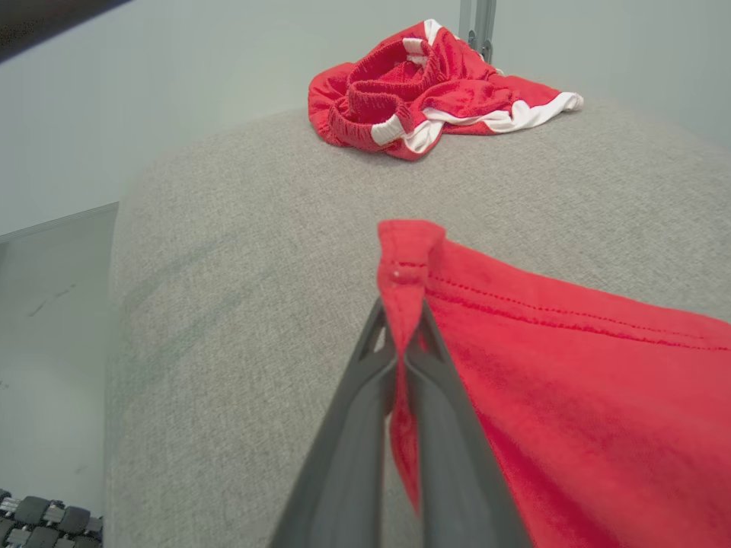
the spot at pixel 656,36 vs the spot at pixel 288,434 depth delta ... 0.384 m
depth reading for the spot at pixel 237,471 ... 0.158 m
point-to-point distance the spot at pixel 316,89–the spot at pixel 204,127 ... 0.516 m
the spot at pixel 425,88 distance to camera ... 0.310 m
